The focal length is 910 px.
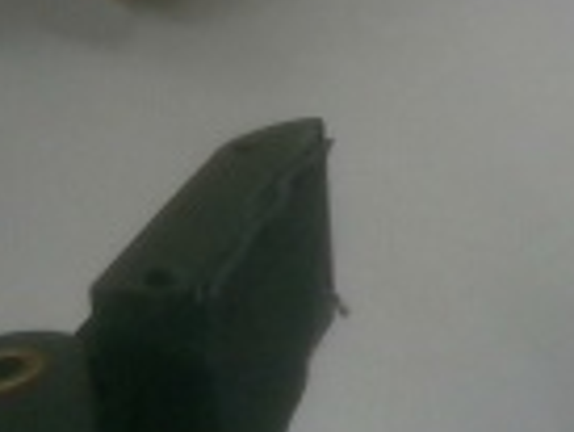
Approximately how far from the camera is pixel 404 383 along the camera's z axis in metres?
0.165

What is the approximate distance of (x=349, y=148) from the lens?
0.655 ft

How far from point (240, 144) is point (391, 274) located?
8.8 cm

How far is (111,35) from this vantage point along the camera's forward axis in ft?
0.829

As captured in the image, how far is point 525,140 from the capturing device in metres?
0.183

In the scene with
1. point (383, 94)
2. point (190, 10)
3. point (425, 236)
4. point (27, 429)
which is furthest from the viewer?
point (190, 10)

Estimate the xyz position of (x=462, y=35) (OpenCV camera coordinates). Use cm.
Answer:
(4.0, -4.1, 20.5)

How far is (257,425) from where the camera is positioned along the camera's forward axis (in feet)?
0.265

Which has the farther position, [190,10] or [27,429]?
[190,10]

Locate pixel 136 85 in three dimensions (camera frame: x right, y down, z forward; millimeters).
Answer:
(-35, -32, 237)

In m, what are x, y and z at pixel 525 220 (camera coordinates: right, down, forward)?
(0.046, 0.001, 0.172)

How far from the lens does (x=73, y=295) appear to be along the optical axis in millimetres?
206

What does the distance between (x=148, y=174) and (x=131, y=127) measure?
0.017 metres

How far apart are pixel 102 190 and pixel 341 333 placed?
0.240ft

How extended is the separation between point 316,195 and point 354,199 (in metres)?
0.098

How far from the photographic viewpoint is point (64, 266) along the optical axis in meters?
0.211

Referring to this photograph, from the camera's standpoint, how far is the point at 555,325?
0.520ft

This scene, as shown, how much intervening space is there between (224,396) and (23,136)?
180mm

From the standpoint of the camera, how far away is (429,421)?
0.521 ft

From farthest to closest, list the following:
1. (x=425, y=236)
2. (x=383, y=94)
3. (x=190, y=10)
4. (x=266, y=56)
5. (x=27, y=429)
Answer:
(x=190, y=10) > (x=266, y=56) > (x=383, y=94) > (x=425, y=236) > (x=27, y=429)

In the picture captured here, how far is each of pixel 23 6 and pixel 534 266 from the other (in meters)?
0.173
